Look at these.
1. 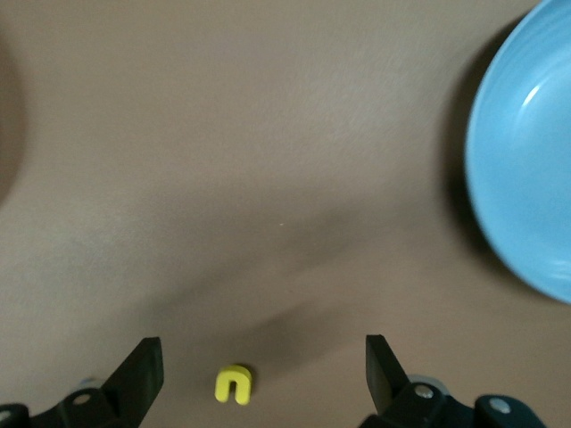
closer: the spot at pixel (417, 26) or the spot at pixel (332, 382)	spot at pixel (417, 26)
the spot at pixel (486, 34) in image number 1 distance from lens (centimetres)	20.9
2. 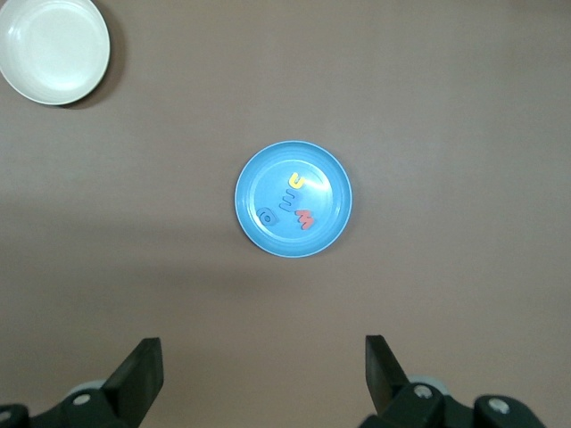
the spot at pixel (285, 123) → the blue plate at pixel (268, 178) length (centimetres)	10.0
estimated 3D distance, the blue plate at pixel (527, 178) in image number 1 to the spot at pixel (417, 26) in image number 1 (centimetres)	11.7
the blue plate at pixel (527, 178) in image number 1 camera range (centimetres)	21.5
